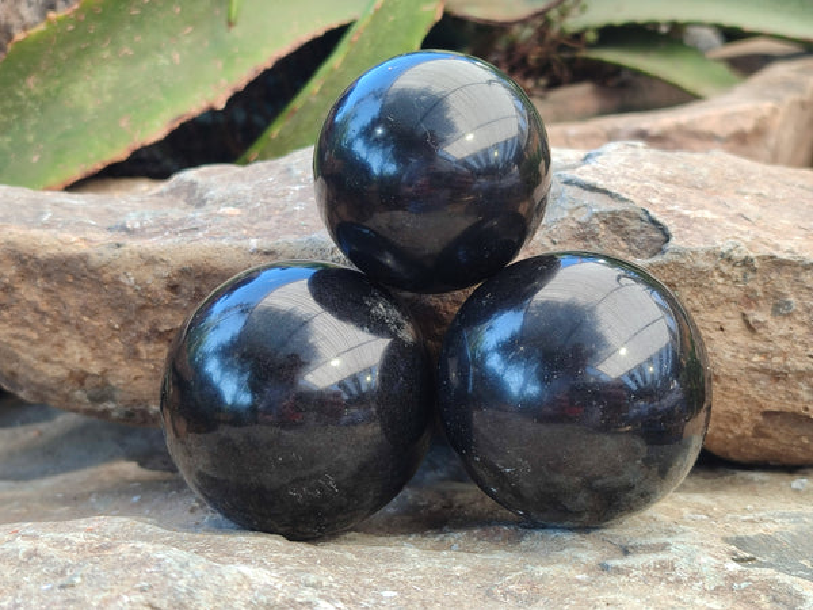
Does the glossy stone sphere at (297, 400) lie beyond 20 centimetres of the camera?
yes

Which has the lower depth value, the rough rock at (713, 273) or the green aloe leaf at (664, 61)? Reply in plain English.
The rough rock is closer.

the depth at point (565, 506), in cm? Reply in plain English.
About 27.8 centimetres from the camera.

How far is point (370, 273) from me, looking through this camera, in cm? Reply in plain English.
29.4 centimetres or so.

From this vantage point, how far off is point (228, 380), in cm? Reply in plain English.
Depth: 27.5 centimetres.

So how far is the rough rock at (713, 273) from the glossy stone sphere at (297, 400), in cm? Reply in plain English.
Estimated: 10.5 centimetres.

